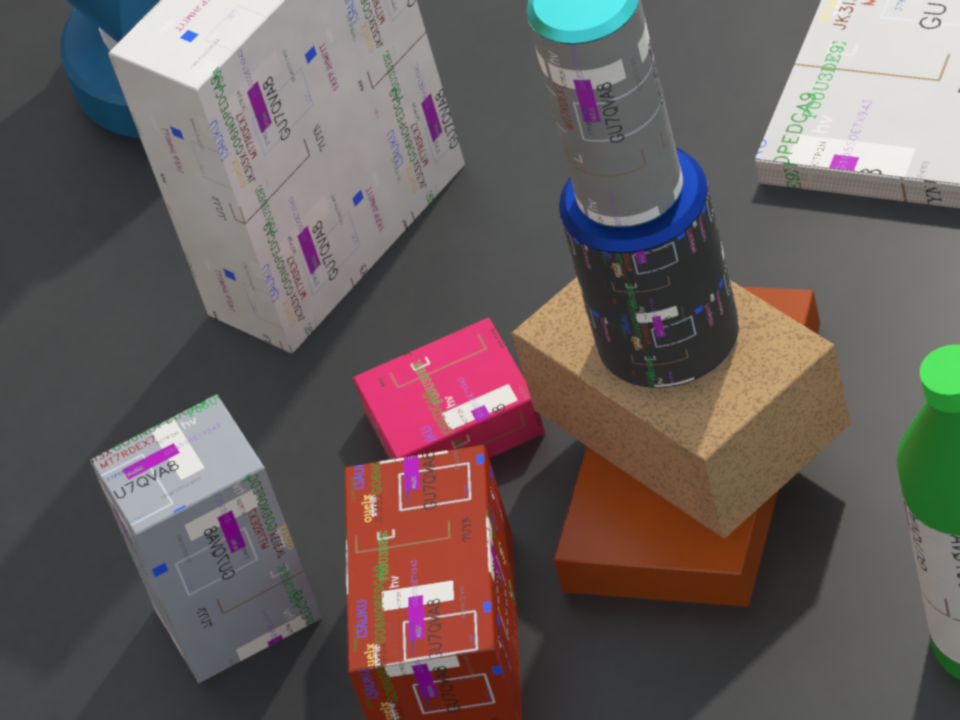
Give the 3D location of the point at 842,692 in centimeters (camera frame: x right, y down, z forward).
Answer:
(18.0, 16.5, 194.5)

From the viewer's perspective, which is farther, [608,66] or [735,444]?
[735,444]

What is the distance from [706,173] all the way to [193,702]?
43.2 cm

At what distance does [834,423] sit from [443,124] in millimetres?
331

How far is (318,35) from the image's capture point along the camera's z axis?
2087mm

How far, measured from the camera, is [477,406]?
2079 mm

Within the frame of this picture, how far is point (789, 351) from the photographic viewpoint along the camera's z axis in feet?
6.49

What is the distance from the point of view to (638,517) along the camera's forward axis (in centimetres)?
200.9

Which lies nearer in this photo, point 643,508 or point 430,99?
point 643,508

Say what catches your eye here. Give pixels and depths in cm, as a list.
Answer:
- can (607, 107): 183.7 cm

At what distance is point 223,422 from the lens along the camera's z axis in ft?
6.49

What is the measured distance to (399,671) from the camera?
1924 millimetres

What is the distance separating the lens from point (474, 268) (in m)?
2.19

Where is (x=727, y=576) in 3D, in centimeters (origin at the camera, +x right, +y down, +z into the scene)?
(12.5, 10.9, 197.6)

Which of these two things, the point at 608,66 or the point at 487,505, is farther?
the point at 487,505

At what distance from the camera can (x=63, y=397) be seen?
2.19m

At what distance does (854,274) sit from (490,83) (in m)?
0.28

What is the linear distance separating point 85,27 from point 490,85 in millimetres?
250
